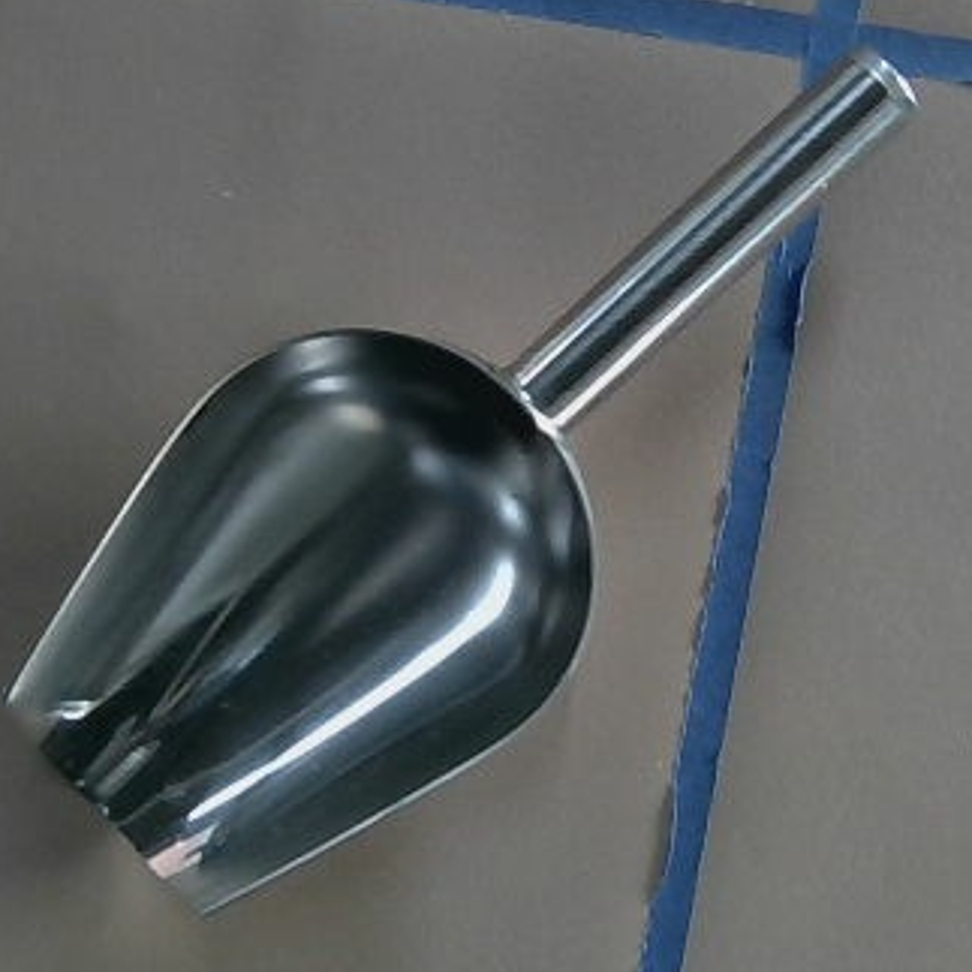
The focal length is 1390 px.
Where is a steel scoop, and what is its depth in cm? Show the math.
Position in the image: (335, 591)
Opposite edges: (90, 800), (905, 86)
Size in the image = √((905 - 90)² + (800 - 86)²) = 1084 px
Physical size ≈ 23.6 cm
Depth = focal length · physical size / size in the image = 1390 · 23.6 / 1084 = 30.3 cm
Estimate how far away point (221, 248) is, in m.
0.330
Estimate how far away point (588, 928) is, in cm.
33.6
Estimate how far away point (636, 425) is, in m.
0.328
